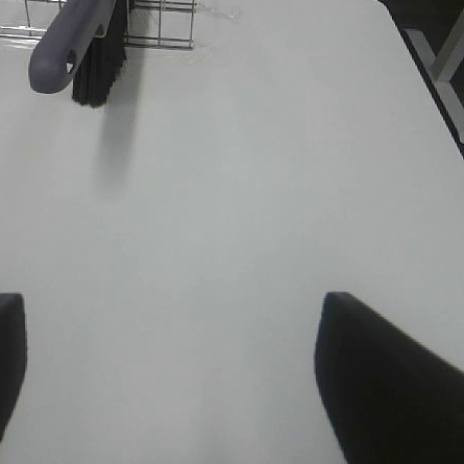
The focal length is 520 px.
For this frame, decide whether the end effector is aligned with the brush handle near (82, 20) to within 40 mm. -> No
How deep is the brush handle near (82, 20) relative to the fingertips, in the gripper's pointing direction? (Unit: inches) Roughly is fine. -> 12 in
